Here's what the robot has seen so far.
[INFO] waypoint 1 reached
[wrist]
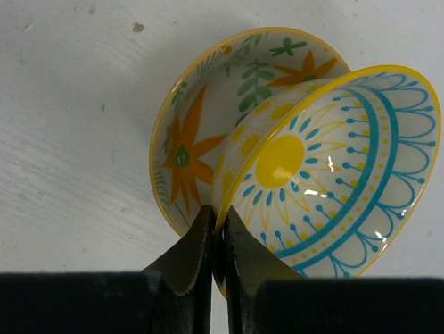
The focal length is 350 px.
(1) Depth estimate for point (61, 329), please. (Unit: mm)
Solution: approx. 31 millimetres
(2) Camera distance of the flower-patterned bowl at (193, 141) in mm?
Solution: approx. 188 millimetres
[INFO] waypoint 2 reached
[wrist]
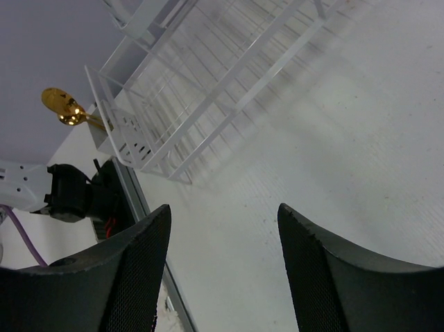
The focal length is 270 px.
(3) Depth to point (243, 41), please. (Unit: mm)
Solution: approx. 466 millimetres
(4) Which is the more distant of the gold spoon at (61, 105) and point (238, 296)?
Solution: the gold spoon at (61, 105)
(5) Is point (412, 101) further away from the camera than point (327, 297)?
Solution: yes
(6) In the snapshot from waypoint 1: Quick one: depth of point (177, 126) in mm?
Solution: approx. 184 millimetres
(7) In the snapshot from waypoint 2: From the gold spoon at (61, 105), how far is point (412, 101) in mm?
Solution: approx. 491 millimetres
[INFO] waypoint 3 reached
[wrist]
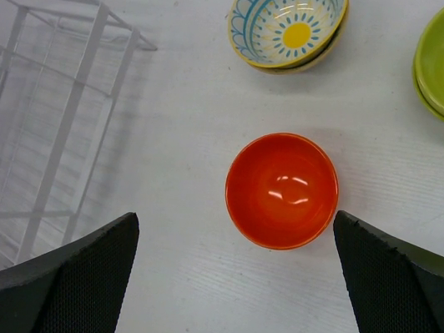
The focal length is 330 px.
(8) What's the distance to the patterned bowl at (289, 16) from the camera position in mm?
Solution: approx. 368 millimetres
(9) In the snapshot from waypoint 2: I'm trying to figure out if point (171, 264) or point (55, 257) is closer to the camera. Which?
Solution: point (171, 264)
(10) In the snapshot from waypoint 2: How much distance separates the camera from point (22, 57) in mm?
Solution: approx. 552 millimetres
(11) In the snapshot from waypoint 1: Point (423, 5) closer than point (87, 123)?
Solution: no
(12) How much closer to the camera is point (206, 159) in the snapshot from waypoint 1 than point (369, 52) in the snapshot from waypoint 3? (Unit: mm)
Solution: 156 millimetres
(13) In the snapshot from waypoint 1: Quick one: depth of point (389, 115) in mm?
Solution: approx. 172 millimetres
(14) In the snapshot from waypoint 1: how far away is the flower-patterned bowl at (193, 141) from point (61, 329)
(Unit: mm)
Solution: approx. 160 millimetres
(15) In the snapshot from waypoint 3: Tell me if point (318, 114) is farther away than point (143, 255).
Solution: no
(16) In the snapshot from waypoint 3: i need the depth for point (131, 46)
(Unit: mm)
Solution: approx. 458 millimetres
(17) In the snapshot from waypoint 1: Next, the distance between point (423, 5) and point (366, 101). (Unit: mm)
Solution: approx. 137 millimetres
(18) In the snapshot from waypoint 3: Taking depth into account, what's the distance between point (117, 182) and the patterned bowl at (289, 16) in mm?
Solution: approx. 318 millimetres
